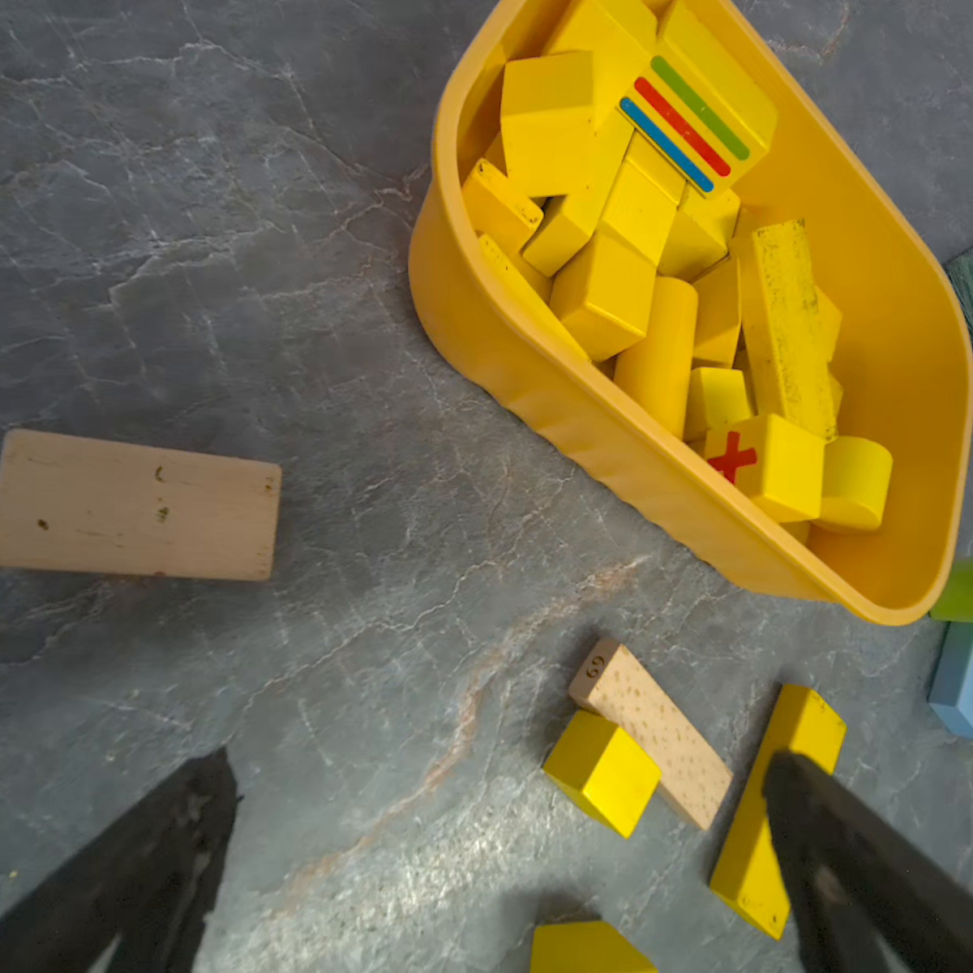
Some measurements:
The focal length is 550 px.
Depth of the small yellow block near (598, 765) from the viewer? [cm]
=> 18 cm
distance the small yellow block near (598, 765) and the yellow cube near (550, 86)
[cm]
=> 21 cm
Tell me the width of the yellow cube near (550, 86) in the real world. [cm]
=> 3 cm
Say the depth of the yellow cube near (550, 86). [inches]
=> 7 in
